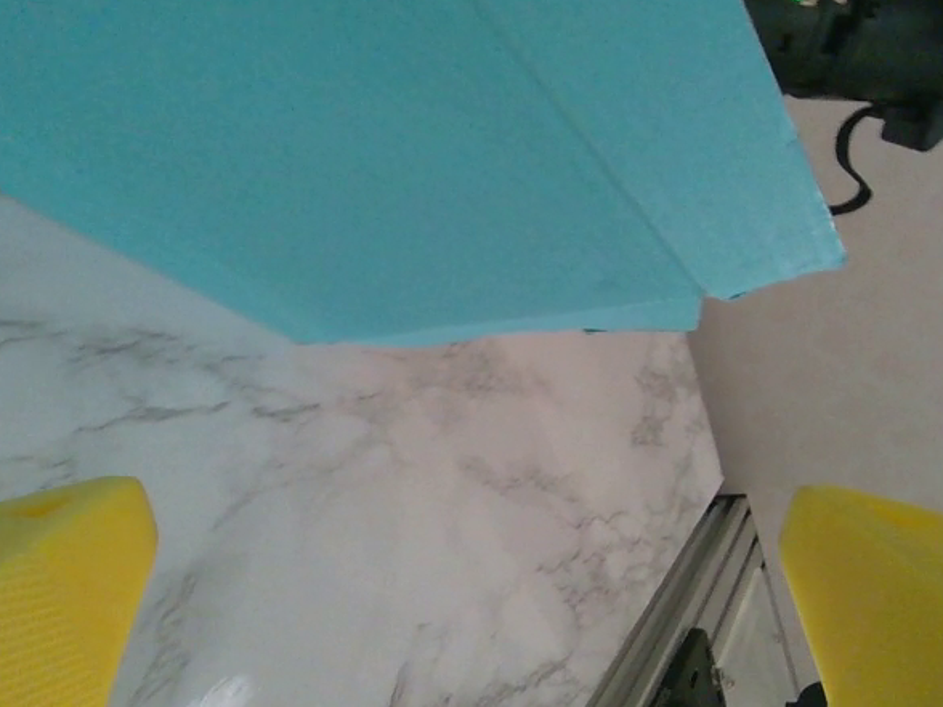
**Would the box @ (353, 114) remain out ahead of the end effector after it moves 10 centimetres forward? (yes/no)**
no

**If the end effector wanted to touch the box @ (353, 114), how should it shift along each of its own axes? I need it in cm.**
Move the gripper 2.1 centimetres to the left, 4.9 centimetres up and 4.9 centimetres forward.

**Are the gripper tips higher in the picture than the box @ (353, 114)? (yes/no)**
No.

